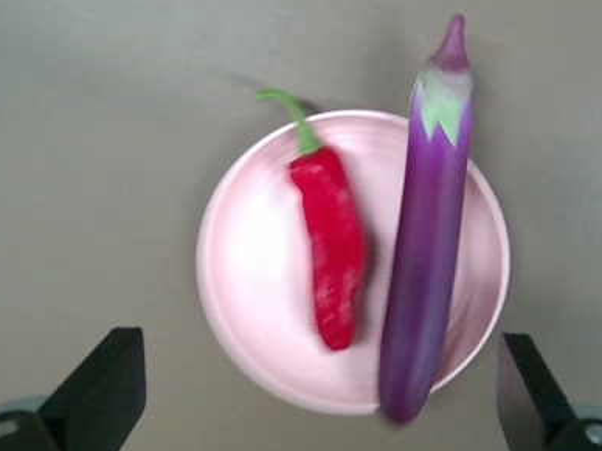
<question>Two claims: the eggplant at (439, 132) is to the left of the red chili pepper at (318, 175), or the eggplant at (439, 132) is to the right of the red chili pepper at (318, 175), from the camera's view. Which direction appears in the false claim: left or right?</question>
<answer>left</answer>
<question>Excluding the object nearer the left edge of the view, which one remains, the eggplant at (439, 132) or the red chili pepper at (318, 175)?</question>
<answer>the eggplant</answer>
